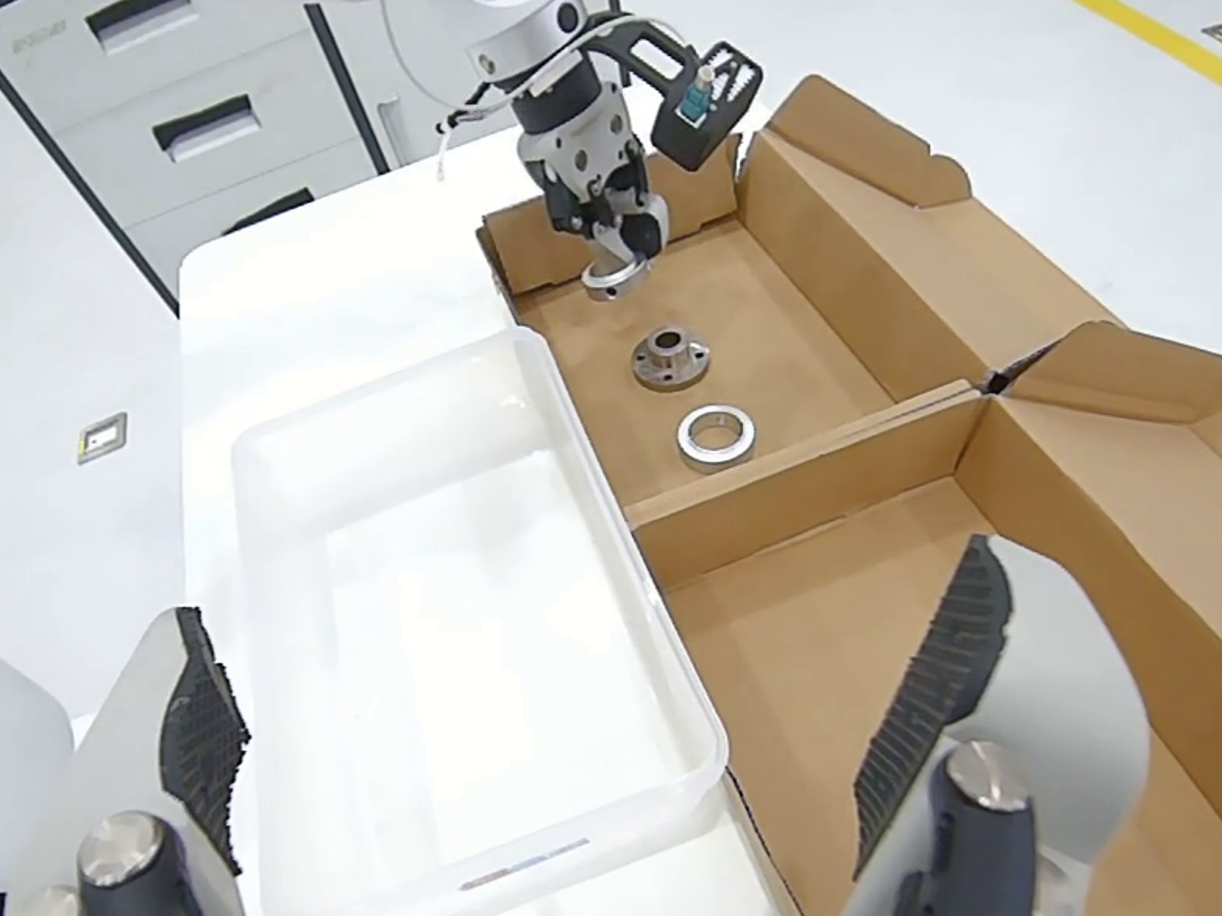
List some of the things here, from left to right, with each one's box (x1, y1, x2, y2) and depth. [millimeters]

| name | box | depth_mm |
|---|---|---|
| silver metal ring | [581, 257, 651, 301] | 553 |
| silver metal ring | [677, 404, 757, 471] | 499 |

